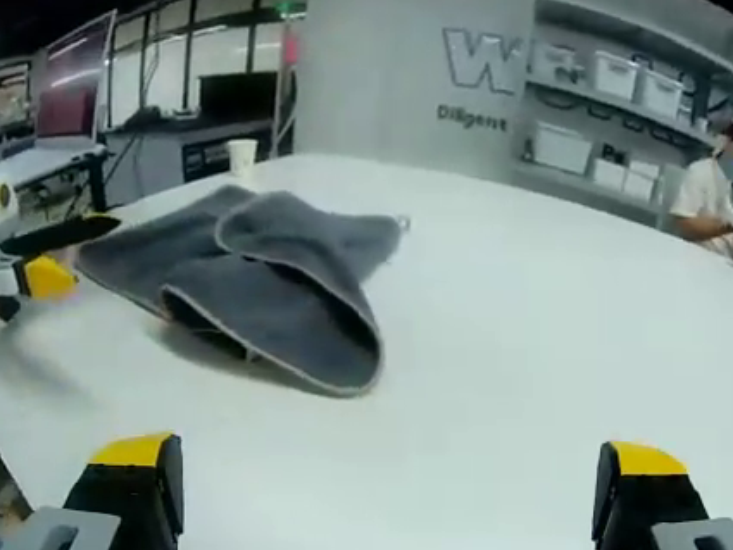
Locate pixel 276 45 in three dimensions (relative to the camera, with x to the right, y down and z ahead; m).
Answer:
(-0.966, -2.414, 3.206)

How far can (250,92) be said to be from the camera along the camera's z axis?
3.112 meters

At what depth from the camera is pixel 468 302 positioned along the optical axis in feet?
1.300

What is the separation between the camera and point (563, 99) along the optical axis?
2182 mm

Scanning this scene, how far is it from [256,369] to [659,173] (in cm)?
270.6

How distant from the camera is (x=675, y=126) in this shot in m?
1.447

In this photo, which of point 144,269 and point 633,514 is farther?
point 144,269

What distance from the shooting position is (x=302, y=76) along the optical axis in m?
2.640

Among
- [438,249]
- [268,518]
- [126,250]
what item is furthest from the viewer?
[438,249]

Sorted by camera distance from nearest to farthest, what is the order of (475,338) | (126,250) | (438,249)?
(475,338), (126,250), (438,249)

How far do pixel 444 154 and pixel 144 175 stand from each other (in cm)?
222.8

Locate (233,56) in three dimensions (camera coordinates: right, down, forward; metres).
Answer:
(-1.523, -2.473, 3.382)

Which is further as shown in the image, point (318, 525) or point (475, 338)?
point (475, 338)

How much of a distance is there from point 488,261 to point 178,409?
43.7 cm

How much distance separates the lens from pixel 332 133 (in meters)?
2.819

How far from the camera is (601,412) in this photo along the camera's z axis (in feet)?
0.807

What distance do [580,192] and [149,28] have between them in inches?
216.92

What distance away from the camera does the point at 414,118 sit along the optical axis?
2.659m

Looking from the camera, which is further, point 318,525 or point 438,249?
point 438,249

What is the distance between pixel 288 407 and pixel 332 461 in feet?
0.176

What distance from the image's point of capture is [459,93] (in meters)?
2.471

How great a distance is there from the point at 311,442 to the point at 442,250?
0.364 meters

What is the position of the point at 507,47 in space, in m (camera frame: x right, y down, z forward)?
(1.036, -1.707, 2.182)
